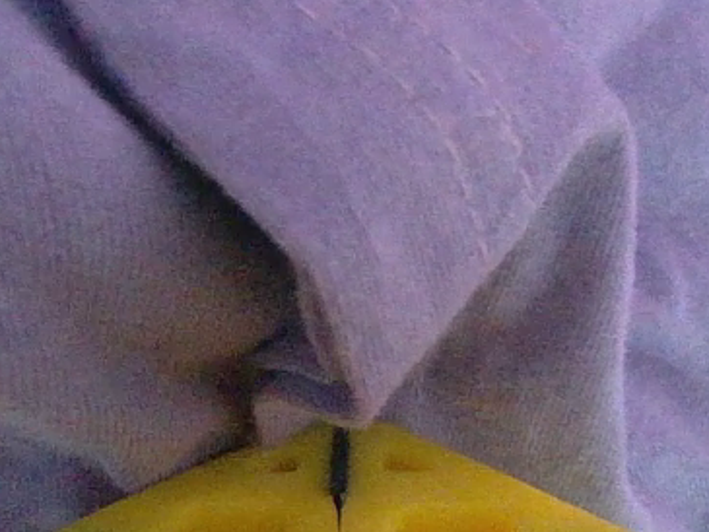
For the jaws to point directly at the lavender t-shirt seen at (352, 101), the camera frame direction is up.
